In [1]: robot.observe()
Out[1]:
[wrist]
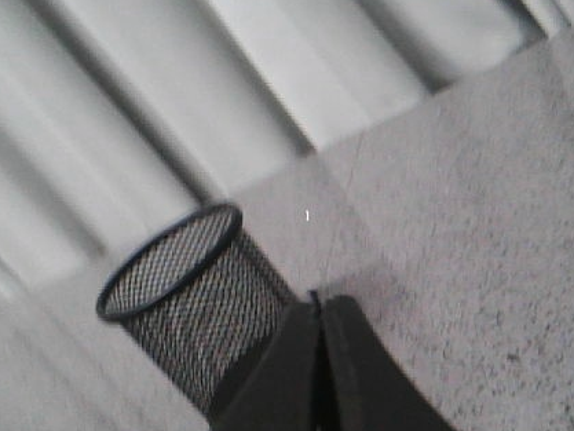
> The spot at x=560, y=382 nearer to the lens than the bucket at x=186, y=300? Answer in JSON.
{"result": true}
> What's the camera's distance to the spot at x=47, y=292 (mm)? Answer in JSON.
{"result_mm": 817}
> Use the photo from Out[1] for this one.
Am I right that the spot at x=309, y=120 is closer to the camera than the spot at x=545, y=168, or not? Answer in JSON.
{"result": false}
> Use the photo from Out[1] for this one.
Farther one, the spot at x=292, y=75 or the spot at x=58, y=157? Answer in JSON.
{"result": "spot at x=58, y=157"}
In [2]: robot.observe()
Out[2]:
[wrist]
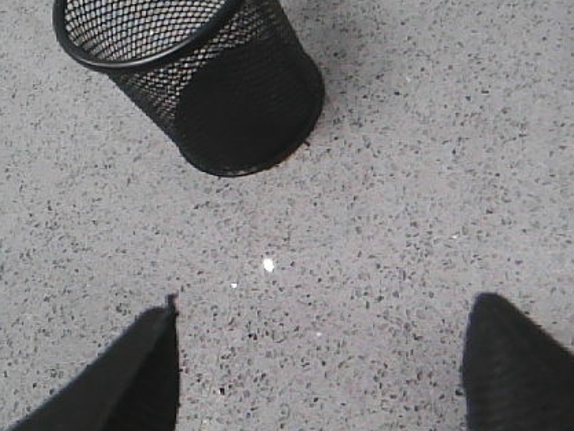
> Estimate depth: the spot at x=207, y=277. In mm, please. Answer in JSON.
{"result_mm": 313}
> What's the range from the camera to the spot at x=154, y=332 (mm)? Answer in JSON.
{"result_mm": 103}
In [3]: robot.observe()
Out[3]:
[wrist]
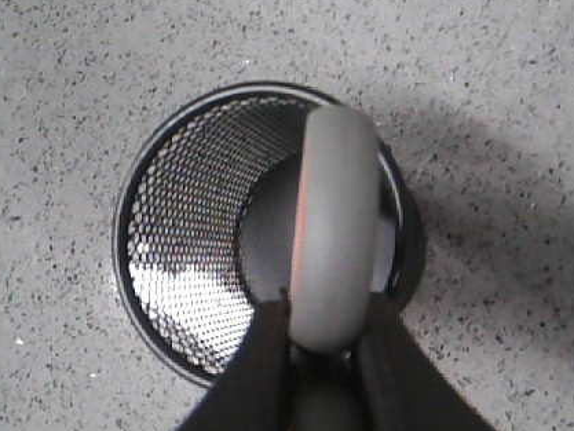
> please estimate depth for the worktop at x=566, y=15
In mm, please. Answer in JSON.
{"result_mm": 271}
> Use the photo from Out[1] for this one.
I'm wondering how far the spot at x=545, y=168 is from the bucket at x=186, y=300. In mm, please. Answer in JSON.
{"result_mm": 228}
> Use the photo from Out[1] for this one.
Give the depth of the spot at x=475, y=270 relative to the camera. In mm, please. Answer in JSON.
{"result_mm": 359}
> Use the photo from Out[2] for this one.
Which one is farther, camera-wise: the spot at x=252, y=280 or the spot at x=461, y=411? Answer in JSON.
{"result": "spot at x=252, y=280"}
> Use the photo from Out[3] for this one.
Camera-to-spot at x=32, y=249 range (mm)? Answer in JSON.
{"result_mm": 326}
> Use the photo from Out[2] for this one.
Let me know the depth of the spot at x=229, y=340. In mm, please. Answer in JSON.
{"result_mm": 296}
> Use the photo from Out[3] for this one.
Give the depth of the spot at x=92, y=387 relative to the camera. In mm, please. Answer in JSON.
{"result_mm": 312}
